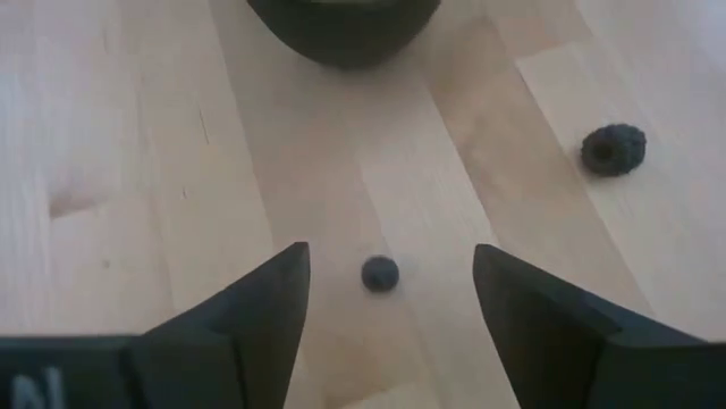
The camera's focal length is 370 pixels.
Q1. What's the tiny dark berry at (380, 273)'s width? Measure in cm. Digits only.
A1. 1.6

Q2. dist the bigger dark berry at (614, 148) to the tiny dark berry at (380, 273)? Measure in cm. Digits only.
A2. 11.5

